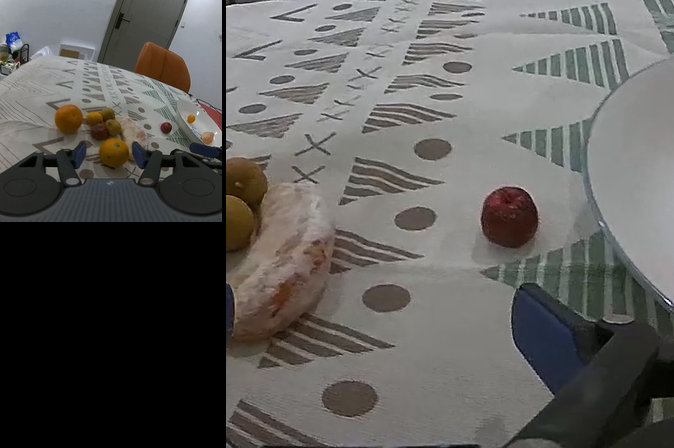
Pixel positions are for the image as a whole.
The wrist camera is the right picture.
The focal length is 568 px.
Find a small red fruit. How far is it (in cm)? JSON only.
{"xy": [509, 215], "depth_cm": 22.1}
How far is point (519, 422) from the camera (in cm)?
16.0
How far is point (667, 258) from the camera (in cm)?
18.4
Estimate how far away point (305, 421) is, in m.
0.175
